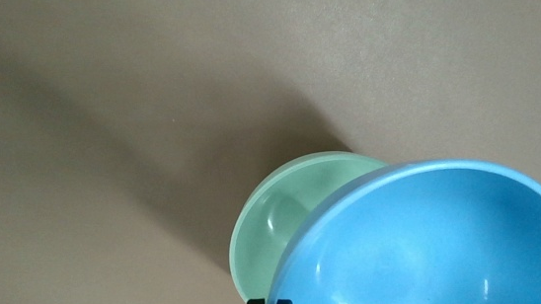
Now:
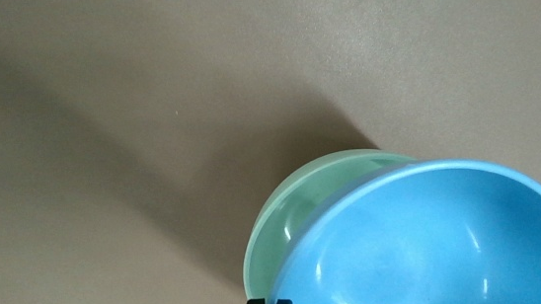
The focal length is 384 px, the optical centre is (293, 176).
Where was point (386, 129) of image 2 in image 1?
[356, 130]
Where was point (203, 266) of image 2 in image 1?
[193, 250]
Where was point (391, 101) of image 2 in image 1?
[360, 105]
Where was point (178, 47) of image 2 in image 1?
[171, 56]
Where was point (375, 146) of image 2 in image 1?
[347, 145]
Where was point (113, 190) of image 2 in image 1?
[113, 181]
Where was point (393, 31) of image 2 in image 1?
[361, 43]
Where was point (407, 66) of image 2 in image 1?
[374, 74]
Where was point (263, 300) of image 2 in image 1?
on the gripper
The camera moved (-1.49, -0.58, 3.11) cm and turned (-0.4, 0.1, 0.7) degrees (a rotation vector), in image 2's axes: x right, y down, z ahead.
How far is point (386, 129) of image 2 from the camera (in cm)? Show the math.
Match in image 1: (356, 130)
Lens distortion: small
With the camera's turn undone = (356, 130) rotated by (0.4, -0.1, -0.7) degrees = (355, 127)
Parallax in x = 355 - 386 = -31 px
Pixels from centre = 355 - 293 = 62 px
Depth = (focal length * move right - pixels from centre * move ahead) / parallax = (384 * (-1.49) - 62 * 3.11) / (-31) = (-572.16 - 192.82) / (-31) = -764.98 / (-31) = 24.7 cm
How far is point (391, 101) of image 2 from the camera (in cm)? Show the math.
Match in image 1: (360, 105)
Lens distortion: small
With the camera's turn undone = (360, 105) rotated by (0.4, -0.1, -0.7) degrees = (359, 101)
Parallax in x = 359 - 391 = -32 px
Pixels from centre = 359 - 293 = 66 px
Depth = (focal length * move right - pixels from centre * move ahead) / parallax = (384 * (-1.49) - 66 * 3.11) / (-32) = (-572.16 - 205.26) / (-32) = -777.42 / (-32) = 24.3 cm
